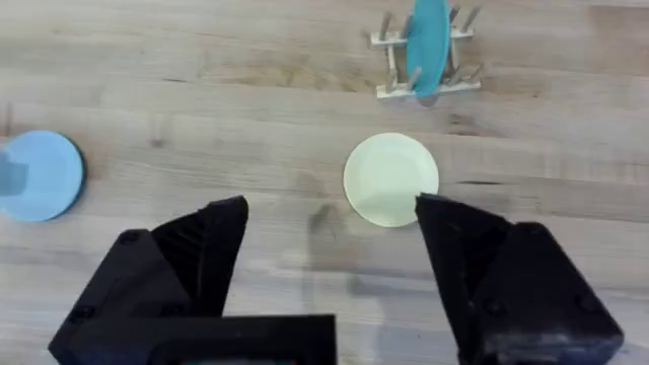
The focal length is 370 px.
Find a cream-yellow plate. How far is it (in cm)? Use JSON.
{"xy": [390, 166], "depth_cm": 45.2}
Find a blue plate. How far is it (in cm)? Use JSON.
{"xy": [42, 163], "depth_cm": 46.7}
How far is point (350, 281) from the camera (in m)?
0.446
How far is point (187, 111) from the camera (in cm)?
47.4
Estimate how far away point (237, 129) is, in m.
0.470
